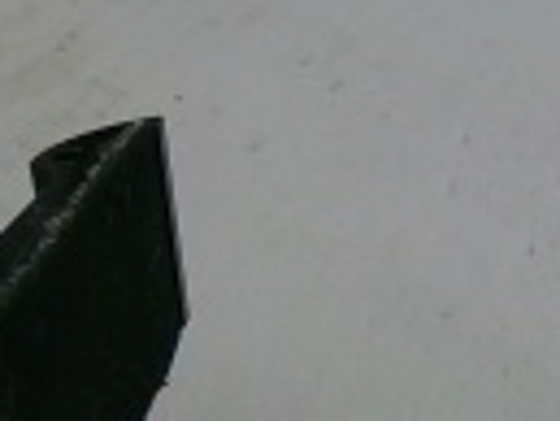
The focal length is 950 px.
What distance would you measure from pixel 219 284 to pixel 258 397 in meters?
0.033

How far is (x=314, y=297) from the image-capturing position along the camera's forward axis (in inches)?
8.59

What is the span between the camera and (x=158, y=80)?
282 mm

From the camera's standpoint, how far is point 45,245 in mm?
85

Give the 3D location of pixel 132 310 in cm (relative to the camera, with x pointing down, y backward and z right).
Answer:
(1.0, -10.2, -1.5)

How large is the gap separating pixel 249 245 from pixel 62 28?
11.3cm

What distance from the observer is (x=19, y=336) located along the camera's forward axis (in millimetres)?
79

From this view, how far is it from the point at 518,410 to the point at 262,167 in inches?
3.80

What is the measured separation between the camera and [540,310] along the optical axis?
0.207 m

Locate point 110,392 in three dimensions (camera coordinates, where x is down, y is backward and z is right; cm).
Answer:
(1.8, -9.5, -1.6)

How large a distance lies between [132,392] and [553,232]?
0.482 ft

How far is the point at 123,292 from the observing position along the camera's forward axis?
0.100 m

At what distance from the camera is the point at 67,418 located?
0.284ft

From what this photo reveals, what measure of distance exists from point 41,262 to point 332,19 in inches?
8.75

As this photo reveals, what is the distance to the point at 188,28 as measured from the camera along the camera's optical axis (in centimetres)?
29.8

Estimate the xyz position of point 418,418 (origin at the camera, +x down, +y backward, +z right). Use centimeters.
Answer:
(4.3, -19.3, 2.9)

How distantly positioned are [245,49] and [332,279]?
0.094 meters

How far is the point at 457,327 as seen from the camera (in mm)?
207
